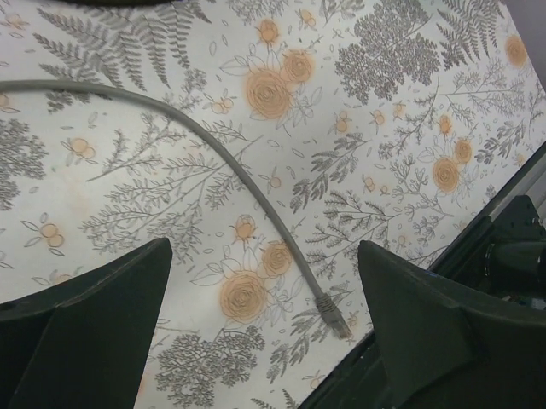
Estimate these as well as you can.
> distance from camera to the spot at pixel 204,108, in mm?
It's about 265 mm away.
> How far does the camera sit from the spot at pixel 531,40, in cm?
About 44.0 cm.
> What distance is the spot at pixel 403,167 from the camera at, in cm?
Maybe 34.3 cm.
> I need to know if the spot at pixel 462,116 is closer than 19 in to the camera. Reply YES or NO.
YES
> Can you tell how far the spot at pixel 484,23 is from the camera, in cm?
Roughly 40.6 cm from the viewpoint.
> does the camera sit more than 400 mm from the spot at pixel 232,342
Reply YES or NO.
NO
